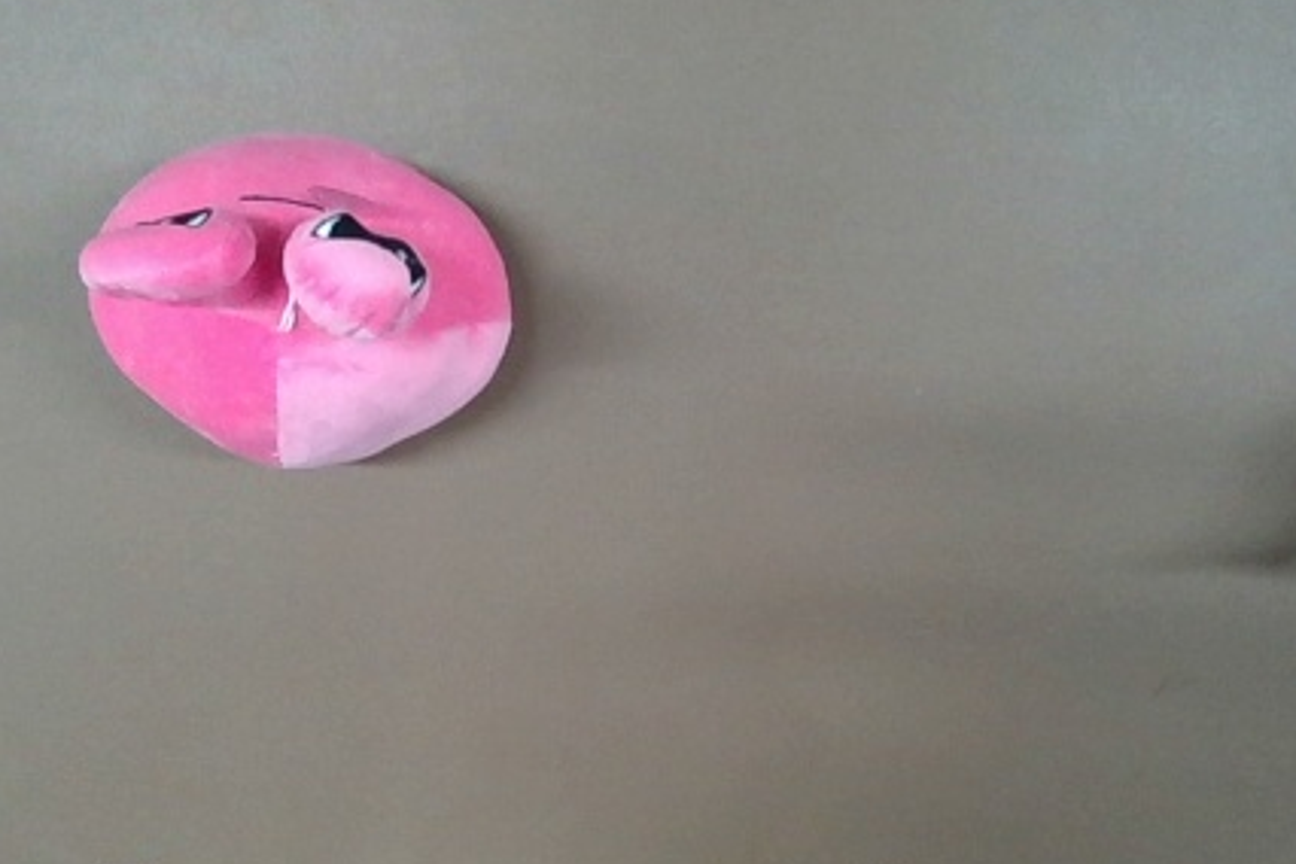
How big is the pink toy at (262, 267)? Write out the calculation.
Physical size ≈ 16.7 cm
Edge pixels: (143, 180), (457, 410)
Size in pixels = √((457 − 143)² + (410 − 180)²) = 389 px
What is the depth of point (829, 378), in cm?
60.7
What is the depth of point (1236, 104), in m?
0.571
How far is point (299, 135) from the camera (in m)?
0.585
